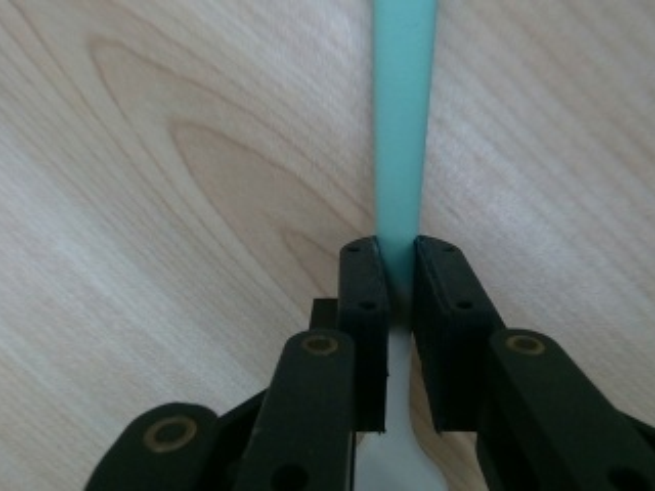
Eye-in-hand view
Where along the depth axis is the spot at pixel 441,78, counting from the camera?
11.2 cm
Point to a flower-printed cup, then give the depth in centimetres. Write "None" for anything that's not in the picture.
None
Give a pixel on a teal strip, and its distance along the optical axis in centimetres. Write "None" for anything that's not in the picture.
402,123, 8.3 cm
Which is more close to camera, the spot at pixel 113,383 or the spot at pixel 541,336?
the spot at pixel 541,336
